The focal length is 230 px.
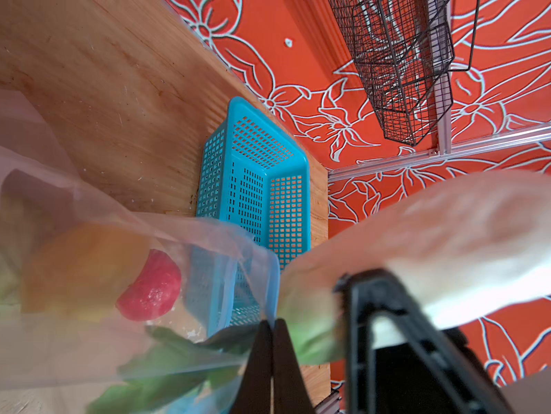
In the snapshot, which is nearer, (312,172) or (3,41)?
(3,41)

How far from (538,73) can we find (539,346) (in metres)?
0.593

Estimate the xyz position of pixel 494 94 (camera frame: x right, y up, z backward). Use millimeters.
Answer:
(535, 257, -570)

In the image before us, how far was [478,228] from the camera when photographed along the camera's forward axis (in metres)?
0.081

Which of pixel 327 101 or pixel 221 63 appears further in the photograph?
pixel 327 101

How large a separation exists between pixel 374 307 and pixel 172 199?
35.0 centimetres

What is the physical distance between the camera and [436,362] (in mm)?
82

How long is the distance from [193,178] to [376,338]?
0.375 metres

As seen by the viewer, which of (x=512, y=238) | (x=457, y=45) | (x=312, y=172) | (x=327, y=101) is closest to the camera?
(x=512, y=238)

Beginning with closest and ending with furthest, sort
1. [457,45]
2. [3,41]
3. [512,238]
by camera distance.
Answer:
[512,238], [3,41], [457,45]

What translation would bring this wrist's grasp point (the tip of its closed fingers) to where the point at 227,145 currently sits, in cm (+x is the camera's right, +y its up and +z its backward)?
(-6.7, 13.3, -23.9)

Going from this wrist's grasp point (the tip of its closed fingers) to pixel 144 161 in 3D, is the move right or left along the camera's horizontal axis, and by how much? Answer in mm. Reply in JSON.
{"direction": "left", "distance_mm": 191}

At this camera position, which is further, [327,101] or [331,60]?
[327,101]

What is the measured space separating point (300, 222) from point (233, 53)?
1.258 ft

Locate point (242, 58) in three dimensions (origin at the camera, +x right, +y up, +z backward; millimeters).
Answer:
(-76, 319, -518)

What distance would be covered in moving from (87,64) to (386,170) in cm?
90.1

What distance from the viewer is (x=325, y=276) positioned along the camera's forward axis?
0.322 feet

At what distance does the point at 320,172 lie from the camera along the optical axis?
87.7cm

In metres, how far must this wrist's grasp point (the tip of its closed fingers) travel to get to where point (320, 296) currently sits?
0.026

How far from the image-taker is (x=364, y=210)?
905 mm

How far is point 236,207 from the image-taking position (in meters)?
0.482

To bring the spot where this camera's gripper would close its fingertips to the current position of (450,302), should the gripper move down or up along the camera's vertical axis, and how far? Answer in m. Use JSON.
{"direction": "up", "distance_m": 0.017}

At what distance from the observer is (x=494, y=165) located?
2.343 ft

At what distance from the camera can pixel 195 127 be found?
0.419m

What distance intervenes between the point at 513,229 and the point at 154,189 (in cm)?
37.6

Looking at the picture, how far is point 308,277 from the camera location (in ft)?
0.337

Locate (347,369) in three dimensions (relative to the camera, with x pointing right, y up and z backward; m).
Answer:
(0.027, -0.058, -0.092)
